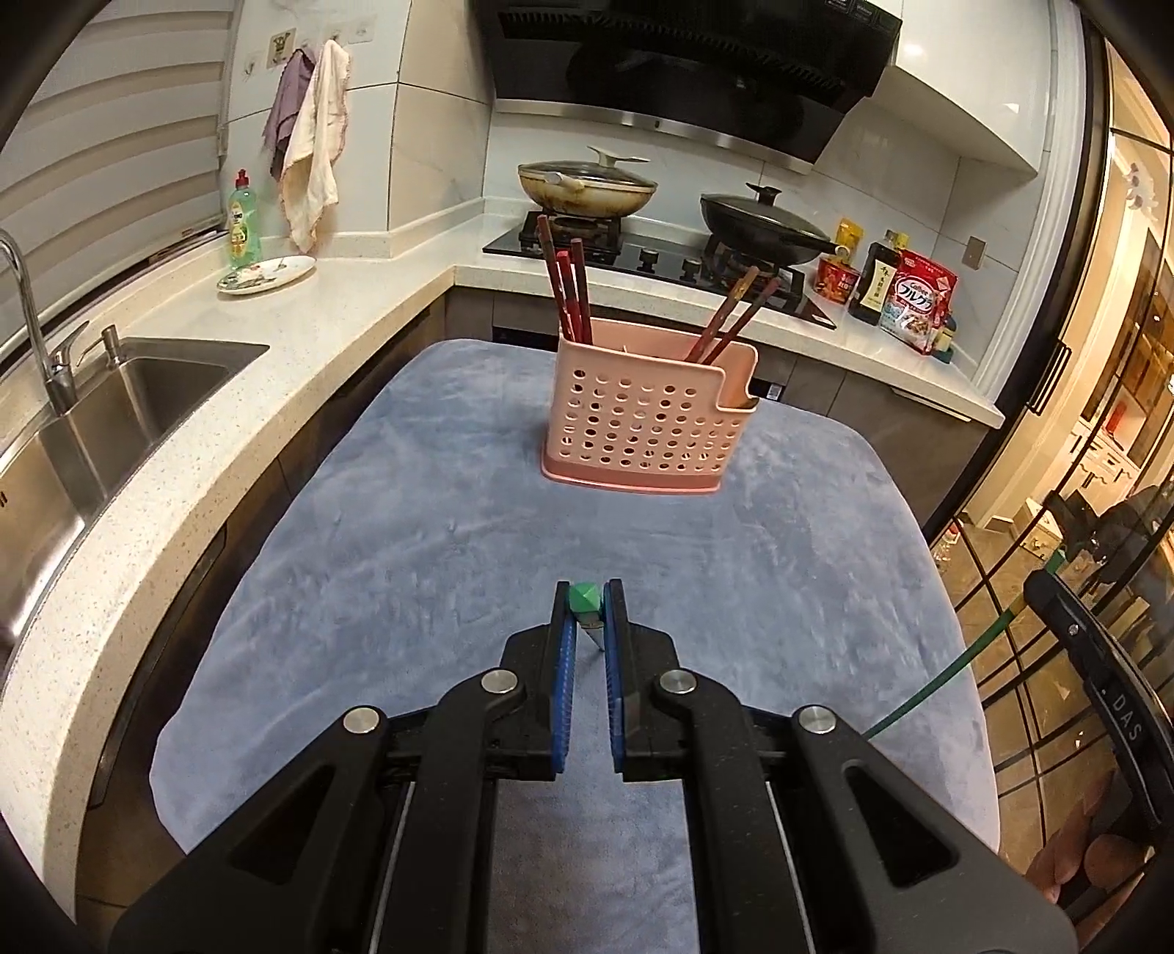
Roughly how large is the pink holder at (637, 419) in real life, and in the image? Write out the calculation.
True span ≈ 15.8 cm
Edges: (640, 491), (664, 329)
Span in the image = sqrt((664 - 640)^2 + (491 - 329)^2) = 164 px
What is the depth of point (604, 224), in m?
0.934
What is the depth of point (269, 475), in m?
0.372
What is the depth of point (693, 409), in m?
0.382
